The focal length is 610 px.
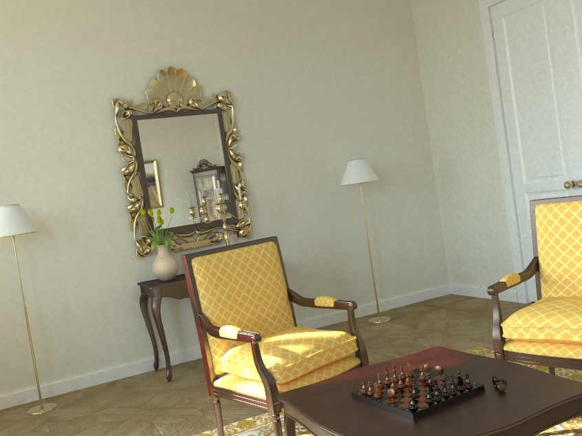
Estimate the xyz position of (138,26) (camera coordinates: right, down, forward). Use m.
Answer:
(-1.32, -1.65, 5.25)

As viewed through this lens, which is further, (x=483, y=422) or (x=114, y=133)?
(x=114, y=133)

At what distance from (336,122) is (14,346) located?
3.54 meters

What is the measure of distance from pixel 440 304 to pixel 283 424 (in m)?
3.08

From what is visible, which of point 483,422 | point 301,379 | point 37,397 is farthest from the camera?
point 37,397

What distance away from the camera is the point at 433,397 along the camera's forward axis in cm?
226

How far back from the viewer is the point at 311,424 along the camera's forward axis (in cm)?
234

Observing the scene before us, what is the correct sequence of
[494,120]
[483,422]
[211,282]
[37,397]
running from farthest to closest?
1. [494,120]
2. [37,397]
3. [211,282]
4. [483,422]

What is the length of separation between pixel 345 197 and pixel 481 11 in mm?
2114

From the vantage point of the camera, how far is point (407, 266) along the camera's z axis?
6.41 metres

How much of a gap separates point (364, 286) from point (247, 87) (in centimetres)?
227

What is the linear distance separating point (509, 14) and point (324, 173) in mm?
2159

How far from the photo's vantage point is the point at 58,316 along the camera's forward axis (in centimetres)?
490

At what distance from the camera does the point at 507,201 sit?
571cm

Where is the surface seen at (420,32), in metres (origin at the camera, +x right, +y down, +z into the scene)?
(1.35, -1.94, 6.45)

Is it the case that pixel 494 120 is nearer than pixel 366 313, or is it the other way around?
pixel 494 120

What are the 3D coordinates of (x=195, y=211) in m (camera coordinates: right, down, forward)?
(-0.84, -0.05, 5.38)

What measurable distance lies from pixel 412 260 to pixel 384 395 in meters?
4.18

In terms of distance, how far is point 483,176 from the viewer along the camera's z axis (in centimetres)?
595

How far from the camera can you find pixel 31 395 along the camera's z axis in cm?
478

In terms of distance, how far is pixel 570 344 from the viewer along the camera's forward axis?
2942 millimetres

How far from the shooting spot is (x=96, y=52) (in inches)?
200

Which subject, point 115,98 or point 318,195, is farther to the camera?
point 318,195
